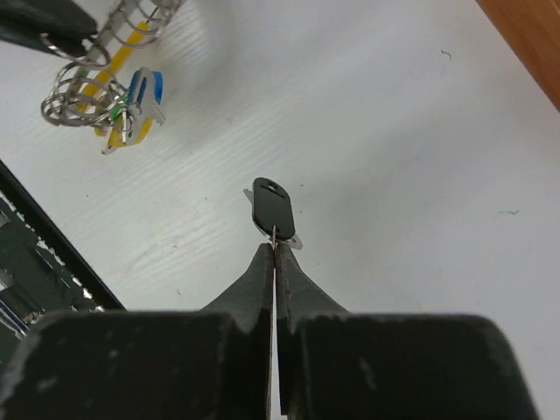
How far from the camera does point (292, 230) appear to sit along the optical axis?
0.158 metres

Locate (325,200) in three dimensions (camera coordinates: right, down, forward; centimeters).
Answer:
(3.4, -0.8, 26.0)

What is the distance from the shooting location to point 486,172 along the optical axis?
264 millimetres

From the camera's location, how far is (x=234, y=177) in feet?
0.821

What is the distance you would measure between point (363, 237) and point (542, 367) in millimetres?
227

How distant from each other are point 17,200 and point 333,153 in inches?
9.04

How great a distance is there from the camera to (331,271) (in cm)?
27.7

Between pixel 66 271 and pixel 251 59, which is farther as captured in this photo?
pixel 66 271

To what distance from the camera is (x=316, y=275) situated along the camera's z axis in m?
0.277

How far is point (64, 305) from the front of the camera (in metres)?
0.265

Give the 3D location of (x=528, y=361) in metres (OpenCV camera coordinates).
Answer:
(0.234, 0.142, 0.318)

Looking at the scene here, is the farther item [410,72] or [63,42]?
[410,72]

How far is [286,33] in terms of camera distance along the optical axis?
0.744 ft

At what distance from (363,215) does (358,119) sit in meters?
0.073

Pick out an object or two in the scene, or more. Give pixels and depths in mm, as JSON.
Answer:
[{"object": "black key", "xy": [269, 204], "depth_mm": 163}]

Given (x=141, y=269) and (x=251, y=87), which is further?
(x=141, y=269)

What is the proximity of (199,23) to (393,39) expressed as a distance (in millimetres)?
131

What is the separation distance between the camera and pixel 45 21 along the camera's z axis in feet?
0.331
